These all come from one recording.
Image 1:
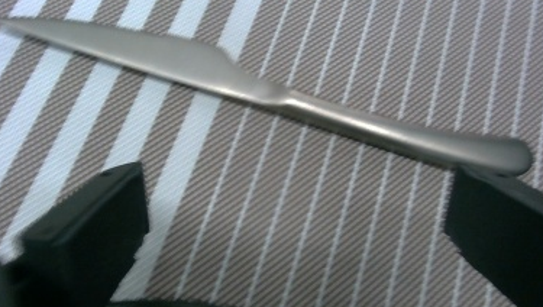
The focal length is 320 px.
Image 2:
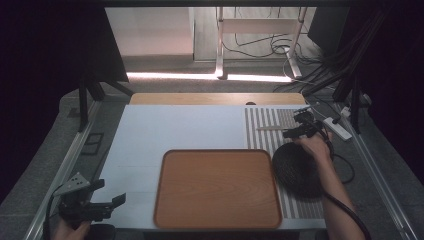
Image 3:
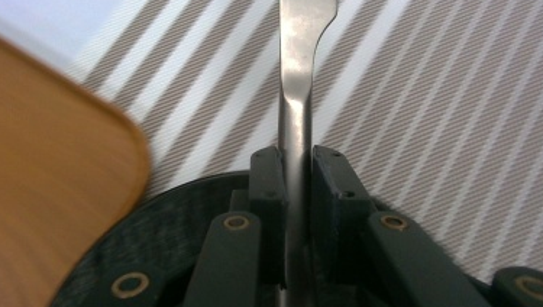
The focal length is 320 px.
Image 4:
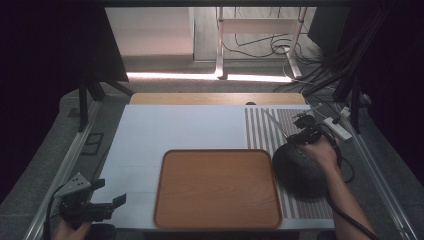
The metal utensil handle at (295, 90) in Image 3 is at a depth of 3.9 inches.
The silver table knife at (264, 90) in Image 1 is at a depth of 5.3 inches.
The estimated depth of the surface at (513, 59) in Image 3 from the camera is 6.9 inches.
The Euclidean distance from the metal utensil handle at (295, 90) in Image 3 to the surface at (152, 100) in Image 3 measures 4.3 inches.
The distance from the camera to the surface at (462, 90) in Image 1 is 5.7 inches.
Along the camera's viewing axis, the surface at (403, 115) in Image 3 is 6.7 inches out.
